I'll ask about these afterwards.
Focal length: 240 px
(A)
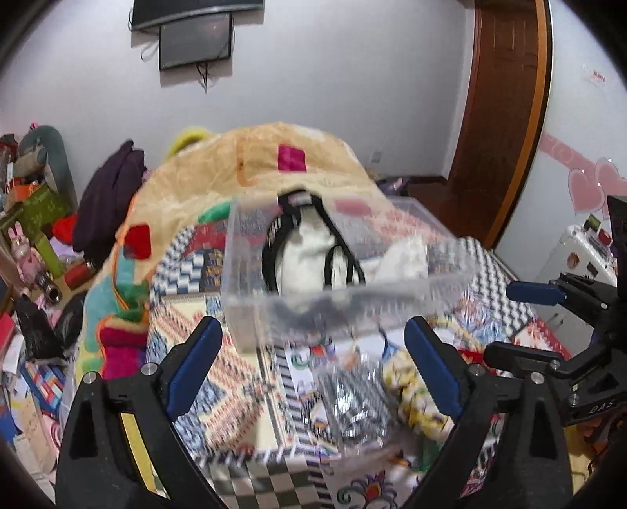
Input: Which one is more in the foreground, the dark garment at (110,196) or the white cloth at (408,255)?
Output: the white cloth
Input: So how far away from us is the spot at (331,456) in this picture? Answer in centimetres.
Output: 13.5 cm
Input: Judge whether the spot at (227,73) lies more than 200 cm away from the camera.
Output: nope
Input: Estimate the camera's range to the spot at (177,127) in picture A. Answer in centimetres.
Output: 109.9 cm
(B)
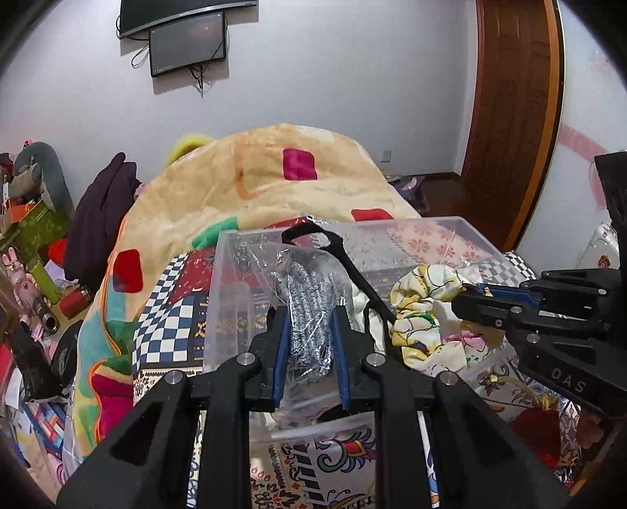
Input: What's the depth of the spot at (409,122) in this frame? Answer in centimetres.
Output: 149.4 cm
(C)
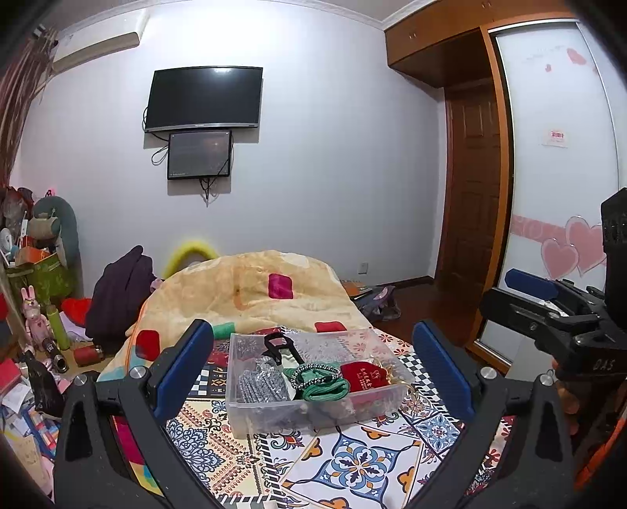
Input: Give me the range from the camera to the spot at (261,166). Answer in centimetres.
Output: 146.8 cm
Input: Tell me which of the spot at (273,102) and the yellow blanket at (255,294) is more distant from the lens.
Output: the spot at (273,102)
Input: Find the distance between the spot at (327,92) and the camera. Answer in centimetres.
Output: 148.0 cm
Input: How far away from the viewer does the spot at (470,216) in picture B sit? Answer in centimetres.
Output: 152.9 cm
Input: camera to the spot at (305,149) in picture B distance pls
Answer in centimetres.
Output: 57.9 cm
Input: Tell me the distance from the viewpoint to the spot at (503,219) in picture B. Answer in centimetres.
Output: 149.8 cm
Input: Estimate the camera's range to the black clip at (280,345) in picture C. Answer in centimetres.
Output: 35.4 cm
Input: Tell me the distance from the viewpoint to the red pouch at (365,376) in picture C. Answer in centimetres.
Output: 31.8 cm
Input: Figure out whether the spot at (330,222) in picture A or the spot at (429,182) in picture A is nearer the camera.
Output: the spot at (330,222) in picture A
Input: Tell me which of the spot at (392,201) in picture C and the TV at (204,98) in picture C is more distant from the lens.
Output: the spot at (392,201) in picture C
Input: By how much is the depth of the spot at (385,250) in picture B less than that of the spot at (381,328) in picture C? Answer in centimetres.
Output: 130.0 cm
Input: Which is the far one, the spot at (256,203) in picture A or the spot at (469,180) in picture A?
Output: the spot at (469,180) in picture A
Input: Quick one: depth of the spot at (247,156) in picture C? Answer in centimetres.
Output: 141.3 cm
